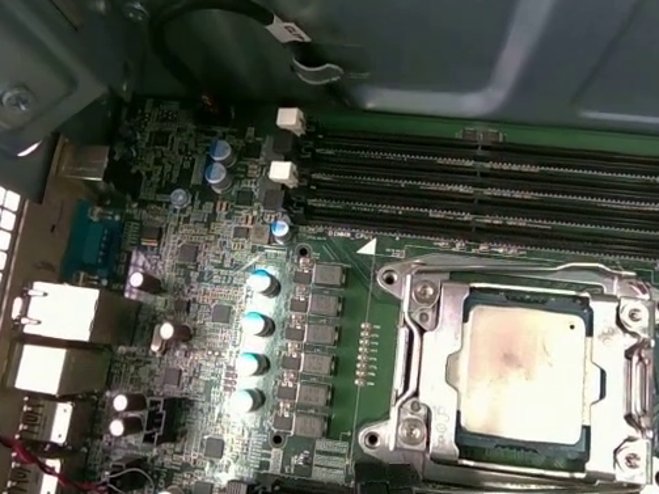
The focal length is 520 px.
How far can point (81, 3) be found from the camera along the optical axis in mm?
140

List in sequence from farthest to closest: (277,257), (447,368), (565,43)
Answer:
1. (277,257)
2. (447,368)
3. (565,43)

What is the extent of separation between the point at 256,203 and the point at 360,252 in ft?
0.143

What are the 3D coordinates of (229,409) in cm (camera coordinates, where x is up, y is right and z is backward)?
(-5.7, -3.5, -17.9)

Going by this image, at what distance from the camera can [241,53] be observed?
176 mm

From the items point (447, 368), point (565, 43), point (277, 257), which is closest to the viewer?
point (565, 43)

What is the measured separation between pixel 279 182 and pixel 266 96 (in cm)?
4.1

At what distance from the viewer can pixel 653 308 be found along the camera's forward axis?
6.60 inches

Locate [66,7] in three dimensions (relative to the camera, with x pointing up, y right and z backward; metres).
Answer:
(0.061, -0.067, -0.135)

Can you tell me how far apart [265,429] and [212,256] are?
6.5 cm

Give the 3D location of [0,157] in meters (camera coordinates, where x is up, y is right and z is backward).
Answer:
(0.026, -0.096, -0.155)

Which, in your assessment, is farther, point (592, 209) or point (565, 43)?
point (592, 209)

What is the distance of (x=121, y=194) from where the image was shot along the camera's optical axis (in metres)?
0.195

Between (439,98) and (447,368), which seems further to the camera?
(439,98)

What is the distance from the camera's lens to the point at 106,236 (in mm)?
194

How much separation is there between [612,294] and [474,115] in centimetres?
8.0

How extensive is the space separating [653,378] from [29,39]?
0.203 meters

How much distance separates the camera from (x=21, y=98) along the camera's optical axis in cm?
13.8

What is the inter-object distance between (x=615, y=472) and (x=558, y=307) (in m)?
0.054

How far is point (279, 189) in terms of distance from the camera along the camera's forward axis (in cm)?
18.3

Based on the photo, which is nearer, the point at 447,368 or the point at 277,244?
the point at 447,368

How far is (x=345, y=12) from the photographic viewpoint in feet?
0.508

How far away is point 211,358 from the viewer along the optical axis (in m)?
0.184
